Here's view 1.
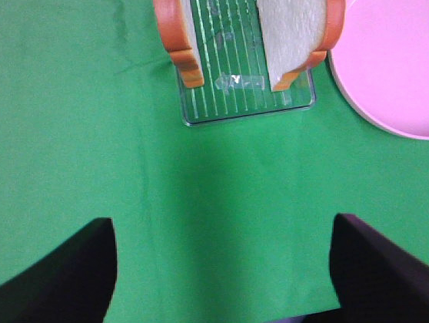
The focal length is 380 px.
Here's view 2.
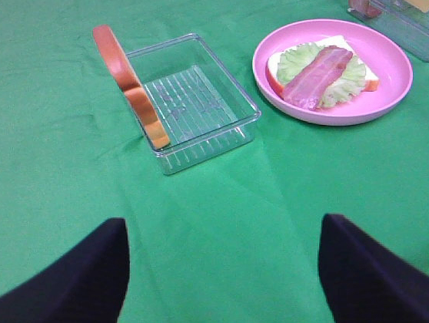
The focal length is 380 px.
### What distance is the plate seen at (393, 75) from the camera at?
I'd say 514 mm.

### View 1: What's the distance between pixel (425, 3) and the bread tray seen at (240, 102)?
Roughly 252 mm in a straight line.

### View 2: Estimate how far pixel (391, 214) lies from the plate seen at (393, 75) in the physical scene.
My estimate is 216 mm.

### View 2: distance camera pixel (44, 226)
Close to 416 mm.

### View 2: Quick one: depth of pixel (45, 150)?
Its depth is about 483 mm.

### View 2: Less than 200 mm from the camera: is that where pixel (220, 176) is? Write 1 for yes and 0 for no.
0

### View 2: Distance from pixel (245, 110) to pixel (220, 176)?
They're about 90 mm apart.

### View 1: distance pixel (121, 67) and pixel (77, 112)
~65 mm

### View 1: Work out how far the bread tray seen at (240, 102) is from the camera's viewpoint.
Estimated at 412 mm.

